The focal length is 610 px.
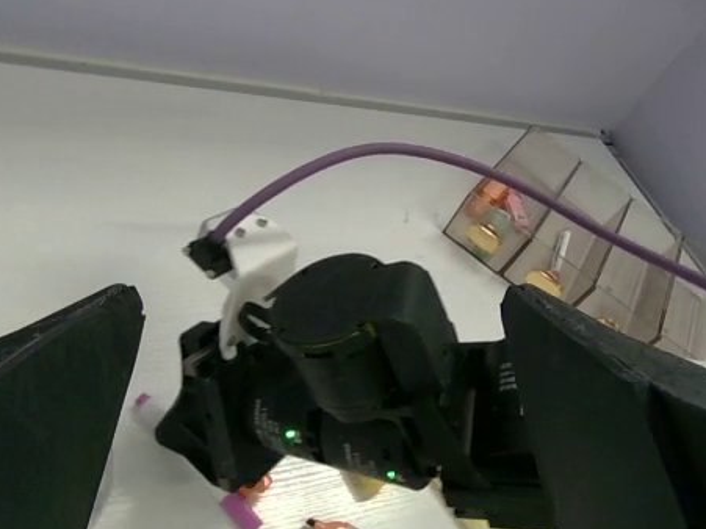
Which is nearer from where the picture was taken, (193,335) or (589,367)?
(589,367)

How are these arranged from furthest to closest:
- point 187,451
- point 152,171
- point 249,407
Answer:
point 152,171 > point 187,451 > point 249,407

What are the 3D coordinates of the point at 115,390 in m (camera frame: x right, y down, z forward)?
(-0.053, 0.028, 0.136)

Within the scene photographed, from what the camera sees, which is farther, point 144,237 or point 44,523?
point 144,237

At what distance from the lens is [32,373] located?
101 millimetres

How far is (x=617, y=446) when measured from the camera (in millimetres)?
91

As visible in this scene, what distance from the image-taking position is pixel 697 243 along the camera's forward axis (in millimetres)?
909

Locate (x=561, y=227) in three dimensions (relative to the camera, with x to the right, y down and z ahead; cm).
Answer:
(26.0, -4.7, 76.8)

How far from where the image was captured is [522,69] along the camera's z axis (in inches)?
33.90

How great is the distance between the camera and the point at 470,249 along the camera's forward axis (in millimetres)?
675

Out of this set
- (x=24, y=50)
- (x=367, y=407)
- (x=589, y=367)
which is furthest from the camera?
(x=24, y=50)

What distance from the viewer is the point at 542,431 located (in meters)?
0.126

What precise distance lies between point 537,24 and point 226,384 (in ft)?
2.246

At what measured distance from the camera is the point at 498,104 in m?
0.904

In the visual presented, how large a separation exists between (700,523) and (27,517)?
0.098 meters

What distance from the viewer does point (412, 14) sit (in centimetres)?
73.4

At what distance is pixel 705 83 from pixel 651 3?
0.156 m

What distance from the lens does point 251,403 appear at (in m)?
0.333

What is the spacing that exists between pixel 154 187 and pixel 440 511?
1.216 ft

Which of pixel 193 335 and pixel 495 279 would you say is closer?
pixel 193 335

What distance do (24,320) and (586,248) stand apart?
622mm

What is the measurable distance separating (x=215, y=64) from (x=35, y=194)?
0.290 meters

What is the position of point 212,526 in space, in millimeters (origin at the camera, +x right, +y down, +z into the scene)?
(-92, 170, 405)
